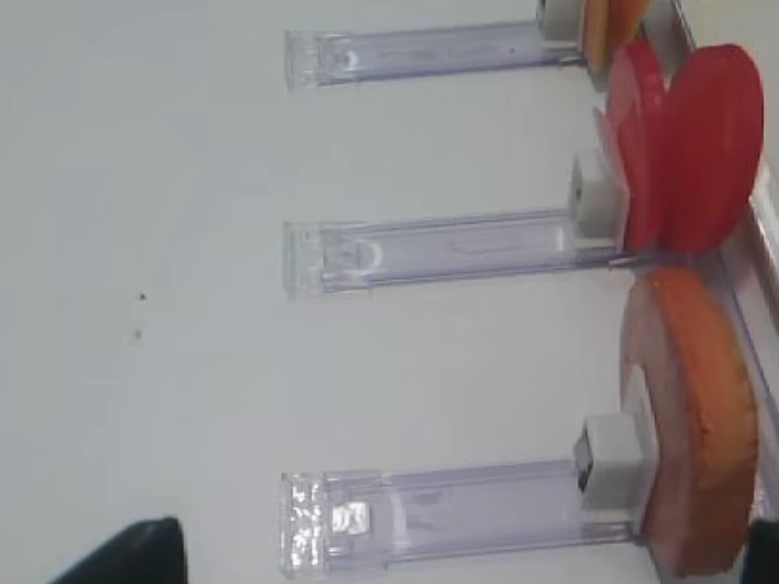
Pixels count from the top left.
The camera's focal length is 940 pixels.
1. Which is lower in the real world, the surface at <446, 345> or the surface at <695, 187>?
the surface at <446, 345>
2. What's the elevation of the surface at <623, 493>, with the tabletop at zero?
approximately 2.2 cm
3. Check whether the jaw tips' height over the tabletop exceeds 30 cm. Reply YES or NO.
NO
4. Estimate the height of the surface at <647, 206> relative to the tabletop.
approximately 4.8 cm
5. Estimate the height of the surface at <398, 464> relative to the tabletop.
approximately 0.0 cm
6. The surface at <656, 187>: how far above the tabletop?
approximately 5.8 cm
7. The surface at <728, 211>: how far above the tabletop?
approximately 4.9 cm
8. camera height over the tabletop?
approximately 31.3 cm
